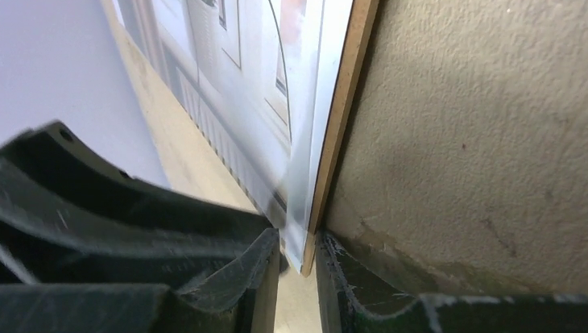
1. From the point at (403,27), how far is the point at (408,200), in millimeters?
44 mm
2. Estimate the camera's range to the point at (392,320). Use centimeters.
3.9 cm
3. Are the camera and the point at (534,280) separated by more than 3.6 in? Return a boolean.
false
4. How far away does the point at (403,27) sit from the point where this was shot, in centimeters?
7.3 cm
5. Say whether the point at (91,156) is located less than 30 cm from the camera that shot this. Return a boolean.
true
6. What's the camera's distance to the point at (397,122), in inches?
3.4 in
